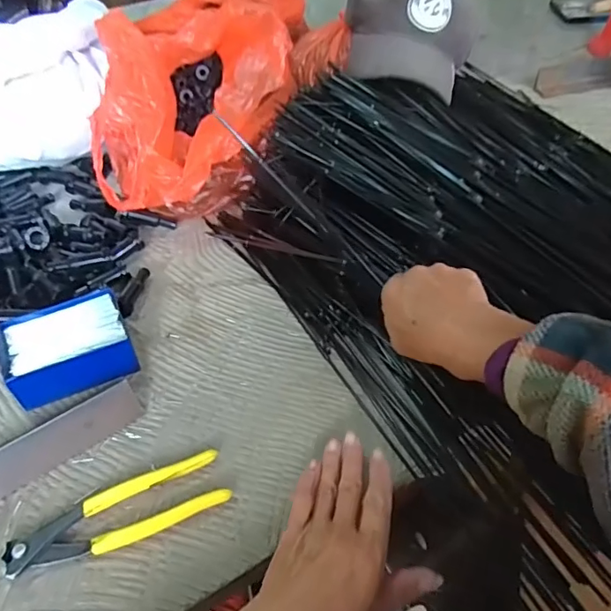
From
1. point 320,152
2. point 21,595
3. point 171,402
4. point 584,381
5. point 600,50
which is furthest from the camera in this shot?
point 600,50

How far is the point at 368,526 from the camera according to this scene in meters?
0.342

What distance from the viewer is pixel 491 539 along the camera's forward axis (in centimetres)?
102.6

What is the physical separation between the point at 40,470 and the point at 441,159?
0.472m

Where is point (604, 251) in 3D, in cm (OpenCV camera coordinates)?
(27.7, -5.0, 49.5)

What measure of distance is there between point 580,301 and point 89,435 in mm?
431

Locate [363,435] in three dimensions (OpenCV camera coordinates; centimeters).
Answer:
(4.8, 11.0, 43.8)

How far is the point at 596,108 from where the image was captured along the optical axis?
0.849 m

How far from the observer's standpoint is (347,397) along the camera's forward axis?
0.465 m

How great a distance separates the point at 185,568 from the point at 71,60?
0.623 m

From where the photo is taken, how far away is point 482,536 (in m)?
1.034

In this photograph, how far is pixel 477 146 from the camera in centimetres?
56.7

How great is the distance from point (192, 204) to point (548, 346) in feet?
1.556

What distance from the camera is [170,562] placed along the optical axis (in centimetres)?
36.5

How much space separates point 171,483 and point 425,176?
1.230ft

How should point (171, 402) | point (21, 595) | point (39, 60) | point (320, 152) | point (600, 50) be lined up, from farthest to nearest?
point (600, 50)
point (39, 60)
point (320, 152)
point (171, 402)
point (21, 595)

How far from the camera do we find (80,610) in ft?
1.138

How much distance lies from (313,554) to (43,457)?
24.4 centimetres

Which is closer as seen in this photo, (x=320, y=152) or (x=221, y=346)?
(x=221, y=346)

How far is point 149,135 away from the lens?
1.907ft

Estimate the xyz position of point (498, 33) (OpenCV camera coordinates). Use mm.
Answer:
(389, -549, 1081)

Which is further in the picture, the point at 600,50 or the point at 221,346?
the point at 600,50

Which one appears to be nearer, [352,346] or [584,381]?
[584,381]
